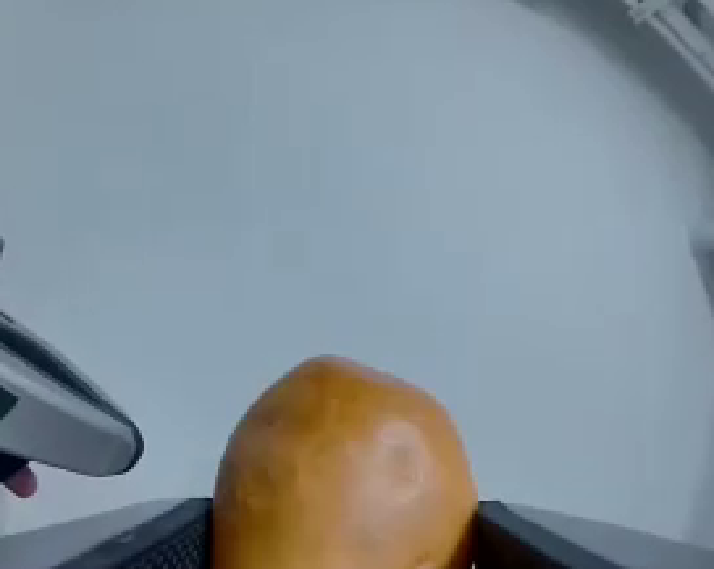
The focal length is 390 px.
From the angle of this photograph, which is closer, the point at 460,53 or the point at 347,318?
the point at 347,318

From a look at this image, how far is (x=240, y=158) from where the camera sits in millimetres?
1031

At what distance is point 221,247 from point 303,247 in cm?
21.4

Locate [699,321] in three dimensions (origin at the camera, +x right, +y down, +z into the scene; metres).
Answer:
(1.619, 0.151, 1.532)

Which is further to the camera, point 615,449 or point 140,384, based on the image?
point 615,449

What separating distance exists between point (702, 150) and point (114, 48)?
104.40 inches

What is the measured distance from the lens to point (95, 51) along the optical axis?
93.4cm

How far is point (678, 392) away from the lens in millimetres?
1442

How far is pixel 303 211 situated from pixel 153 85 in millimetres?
559

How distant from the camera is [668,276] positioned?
1.482 meters

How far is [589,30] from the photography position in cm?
153.1

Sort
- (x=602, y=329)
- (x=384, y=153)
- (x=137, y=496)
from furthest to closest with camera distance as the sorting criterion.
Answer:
(x=602, y=329) > (x=384, y=153) > (x=137, y=496)

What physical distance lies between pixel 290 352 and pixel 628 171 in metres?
1.550

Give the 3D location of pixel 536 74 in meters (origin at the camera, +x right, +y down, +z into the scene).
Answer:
(0.696, -0.823, 1.383)

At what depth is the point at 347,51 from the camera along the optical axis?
45.79 inches

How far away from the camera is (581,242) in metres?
1.341

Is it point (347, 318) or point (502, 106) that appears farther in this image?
point (502, 106)

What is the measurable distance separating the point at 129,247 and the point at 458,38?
4.214 ft

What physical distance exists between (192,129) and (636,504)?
6.961ft

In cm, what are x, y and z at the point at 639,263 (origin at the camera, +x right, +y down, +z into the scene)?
(115.2, -9.8, 142.9)

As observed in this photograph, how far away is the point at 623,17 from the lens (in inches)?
64.59

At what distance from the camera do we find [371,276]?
1103 mm

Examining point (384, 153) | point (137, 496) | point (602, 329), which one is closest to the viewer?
point (137, 496)
